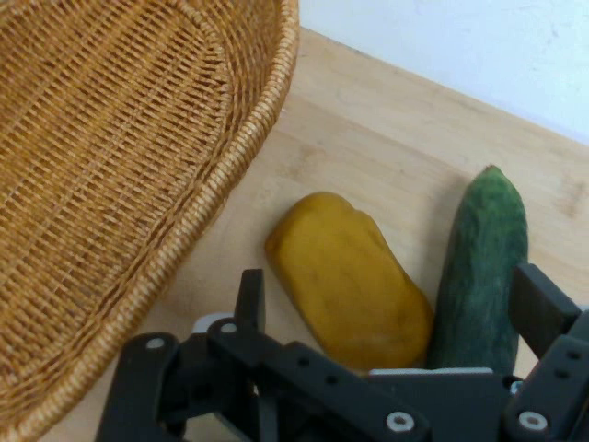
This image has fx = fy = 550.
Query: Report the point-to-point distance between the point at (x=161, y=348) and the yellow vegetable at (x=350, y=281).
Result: approximately 125mm
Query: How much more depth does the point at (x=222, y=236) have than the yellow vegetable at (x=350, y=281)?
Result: approximately 64mm
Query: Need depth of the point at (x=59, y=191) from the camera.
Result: approximately 312mm
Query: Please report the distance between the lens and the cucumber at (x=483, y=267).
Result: approximately 243mm
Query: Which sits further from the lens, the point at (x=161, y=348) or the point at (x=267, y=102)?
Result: the point at (x=267, y=102)
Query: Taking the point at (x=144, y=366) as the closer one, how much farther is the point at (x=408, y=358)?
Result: approximately 120mm
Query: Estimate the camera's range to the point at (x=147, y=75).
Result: approximately 331mm
